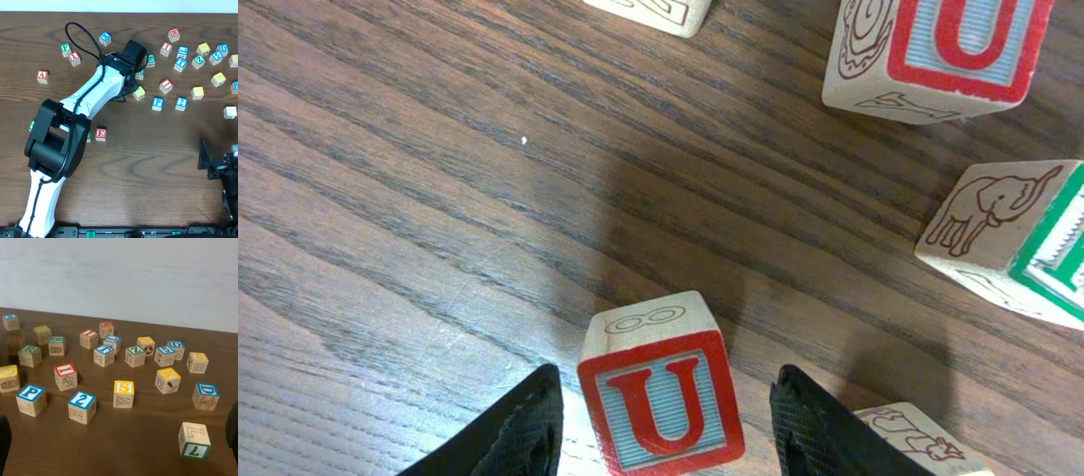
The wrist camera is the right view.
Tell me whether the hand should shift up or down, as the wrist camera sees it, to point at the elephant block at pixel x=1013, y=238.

Up

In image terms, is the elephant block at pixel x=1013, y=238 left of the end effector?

No

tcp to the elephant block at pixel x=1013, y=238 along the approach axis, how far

0.4 inches

